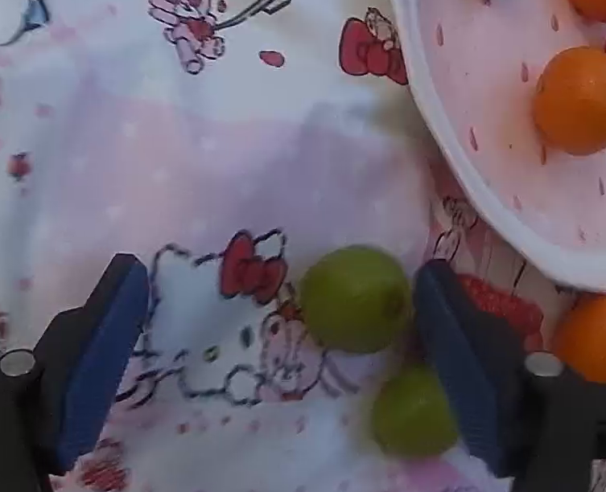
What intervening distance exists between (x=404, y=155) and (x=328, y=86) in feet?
0.11

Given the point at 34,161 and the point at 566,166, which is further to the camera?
the point at 566,166

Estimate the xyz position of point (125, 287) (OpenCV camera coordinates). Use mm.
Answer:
(-38, 10, 103)

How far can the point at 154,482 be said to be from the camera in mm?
132

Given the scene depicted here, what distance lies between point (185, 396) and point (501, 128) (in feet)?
0.49

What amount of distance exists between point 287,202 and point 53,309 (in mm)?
71

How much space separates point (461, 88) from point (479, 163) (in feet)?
0.10

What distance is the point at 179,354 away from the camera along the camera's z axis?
13.2cm

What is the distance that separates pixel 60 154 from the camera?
11.6cm

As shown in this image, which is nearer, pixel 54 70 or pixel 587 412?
pixel 587 412

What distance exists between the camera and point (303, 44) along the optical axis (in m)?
0.15

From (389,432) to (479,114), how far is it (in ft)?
0.39

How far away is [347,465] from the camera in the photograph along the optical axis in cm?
14.9

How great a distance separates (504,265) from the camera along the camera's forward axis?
17.5cm

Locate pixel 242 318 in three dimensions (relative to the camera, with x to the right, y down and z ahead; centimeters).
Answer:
(-1.7, 2.1, 14.1)

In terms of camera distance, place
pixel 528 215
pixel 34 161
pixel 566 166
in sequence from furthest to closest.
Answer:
1. pixel 566 166
2. pixel 528 215
3. pixel 34 161

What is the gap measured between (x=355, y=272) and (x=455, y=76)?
92 millimetres

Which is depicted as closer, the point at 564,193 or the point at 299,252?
the point at 299,252

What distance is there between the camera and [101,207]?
121mm

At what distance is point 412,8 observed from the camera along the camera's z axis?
14.7 centimetres

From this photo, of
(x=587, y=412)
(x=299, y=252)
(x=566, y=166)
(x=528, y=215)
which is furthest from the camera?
(x=566, y=166)

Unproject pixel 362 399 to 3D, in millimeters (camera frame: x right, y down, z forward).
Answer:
(19, 51, 155)

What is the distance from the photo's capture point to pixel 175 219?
0.13 meters
